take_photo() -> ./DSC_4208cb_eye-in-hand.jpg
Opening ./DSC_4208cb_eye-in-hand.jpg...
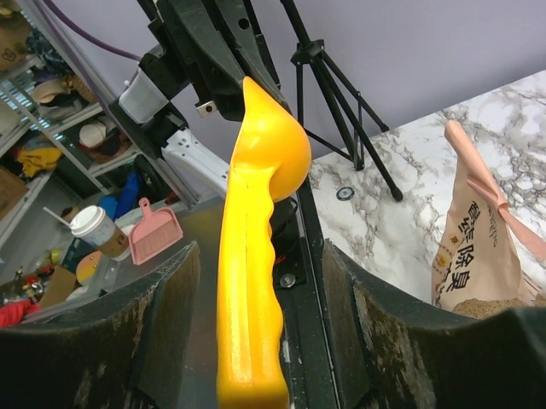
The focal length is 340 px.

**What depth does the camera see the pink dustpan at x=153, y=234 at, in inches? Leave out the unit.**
34.6

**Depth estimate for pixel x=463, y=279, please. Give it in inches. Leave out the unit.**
11.8

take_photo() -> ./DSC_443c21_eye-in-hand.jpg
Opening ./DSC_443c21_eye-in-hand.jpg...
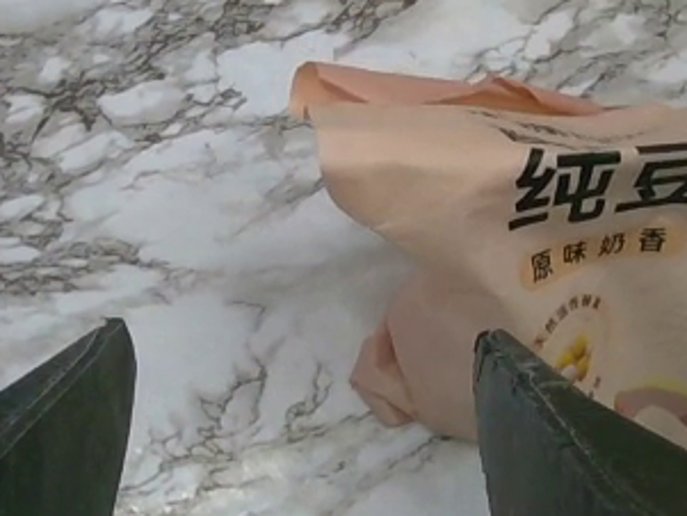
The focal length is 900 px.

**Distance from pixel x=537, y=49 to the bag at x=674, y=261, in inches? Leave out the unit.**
8.0

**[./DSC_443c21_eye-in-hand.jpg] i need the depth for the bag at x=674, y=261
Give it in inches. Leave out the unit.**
10.2

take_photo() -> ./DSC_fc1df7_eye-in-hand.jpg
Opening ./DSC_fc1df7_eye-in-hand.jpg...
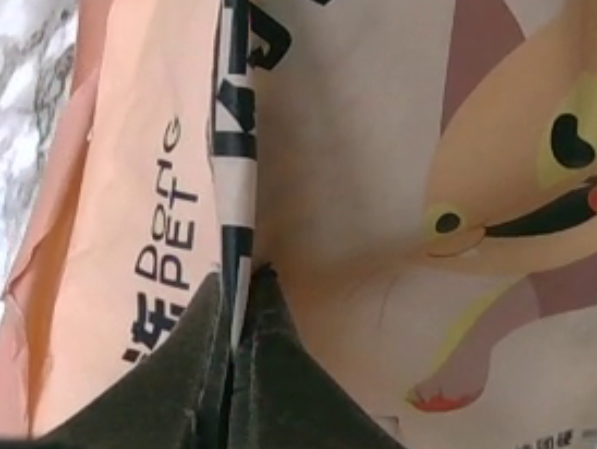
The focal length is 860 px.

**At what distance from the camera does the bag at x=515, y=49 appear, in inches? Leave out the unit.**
5.3

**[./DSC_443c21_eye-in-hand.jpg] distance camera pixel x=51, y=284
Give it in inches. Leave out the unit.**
15.6

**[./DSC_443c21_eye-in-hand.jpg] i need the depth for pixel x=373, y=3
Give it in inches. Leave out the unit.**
17.4

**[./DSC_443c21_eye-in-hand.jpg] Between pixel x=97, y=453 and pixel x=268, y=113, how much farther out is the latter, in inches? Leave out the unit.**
11.6

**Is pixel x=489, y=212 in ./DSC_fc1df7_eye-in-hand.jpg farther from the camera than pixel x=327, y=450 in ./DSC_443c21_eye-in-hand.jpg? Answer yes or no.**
no

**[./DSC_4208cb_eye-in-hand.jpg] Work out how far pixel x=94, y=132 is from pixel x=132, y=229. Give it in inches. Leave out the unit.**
66.2

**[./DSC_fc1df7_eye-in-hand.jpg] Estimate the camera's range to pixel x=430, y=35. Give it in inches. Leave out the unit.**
5.2

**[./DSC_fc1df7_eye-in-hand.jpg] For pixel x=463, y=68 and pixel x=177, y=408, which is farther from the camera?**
pixel x=463, y=68

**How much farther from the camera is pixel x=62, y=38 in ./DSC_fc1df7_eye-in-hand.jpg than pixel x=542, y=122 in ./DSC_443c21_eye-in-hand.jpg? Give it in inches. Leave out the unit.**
2.2

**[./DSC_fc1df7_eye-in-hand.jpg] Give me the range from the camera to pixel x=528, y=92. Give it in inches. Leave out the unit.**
5.5

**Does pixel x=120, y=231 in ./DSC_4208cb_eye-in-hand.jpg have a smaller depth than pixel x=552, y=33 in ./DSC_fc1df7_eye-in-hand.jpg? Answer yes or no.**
no

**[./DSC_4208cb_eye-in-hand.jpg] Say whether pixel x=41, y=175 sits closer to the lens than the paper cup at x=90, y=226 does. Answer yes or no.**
no

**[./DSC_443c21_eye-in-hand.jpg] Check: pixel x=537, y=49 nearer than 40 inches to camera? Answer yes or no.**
yes

